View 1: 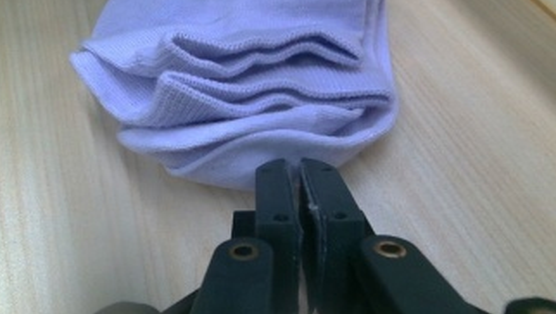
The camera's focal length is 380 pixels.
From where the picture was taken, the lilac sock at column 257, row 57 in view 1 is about 0.097 m away.
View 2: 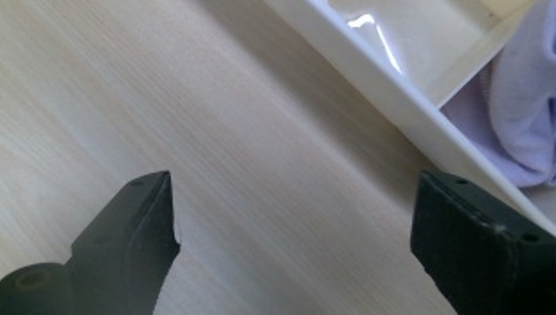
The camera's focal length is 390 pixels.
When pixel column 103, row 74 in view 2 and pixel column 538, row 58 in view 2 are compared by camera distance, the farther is pixel column 103, row 74 in view 2.
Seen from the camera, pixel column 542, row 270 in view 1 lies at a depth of 0.104 m.
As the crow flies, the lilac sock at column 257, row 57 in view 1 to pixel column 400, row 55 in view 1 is 0.068 m.
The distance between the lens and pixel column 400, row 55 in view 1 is 0.141 m.
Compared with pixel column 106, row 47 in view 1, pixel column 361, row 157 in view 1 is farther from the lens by 0.023 m.
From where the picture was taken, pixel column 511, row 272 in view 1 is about 0.104 m away.
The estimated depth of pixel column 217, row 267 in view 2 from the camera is 0.186 m.
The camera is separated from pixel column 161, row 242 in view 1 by 0.110 m.
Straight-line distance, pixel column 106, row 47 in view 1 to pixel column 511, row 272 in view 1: 0.126 m.
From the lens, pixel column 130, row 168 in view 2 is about 0.188 m away.
